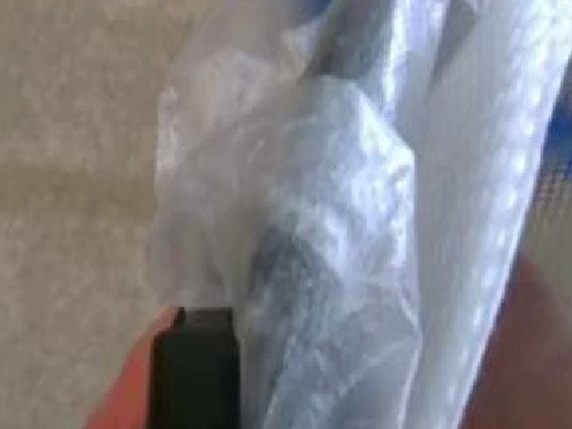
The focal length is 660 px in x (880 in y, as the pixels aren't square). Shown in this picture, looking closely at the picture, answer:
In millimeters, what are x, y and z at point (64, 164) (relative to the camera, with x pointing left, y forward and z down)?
(194, 559, -34)

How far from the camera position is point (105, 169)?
0.574 m

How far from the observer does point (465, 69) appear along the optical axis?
5.47 inches

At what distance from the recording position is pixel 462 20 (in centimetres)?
14.1

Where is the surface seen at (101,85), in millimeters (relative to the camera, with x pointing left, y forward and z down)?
(178, 623, -93)

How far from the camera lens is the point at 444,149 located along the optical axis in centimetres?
13.9

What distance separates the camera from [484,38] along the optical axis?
138 mm

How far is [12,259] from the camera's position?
0.493 m

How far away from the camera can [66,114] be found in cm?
58.8

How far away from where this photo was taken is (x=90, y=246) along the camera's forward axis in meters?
0.527

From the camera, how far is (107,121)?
1.978 feet

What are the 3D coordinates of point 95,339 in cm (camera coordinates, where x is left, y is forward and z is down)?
(14.7, 48.6, 7.2)
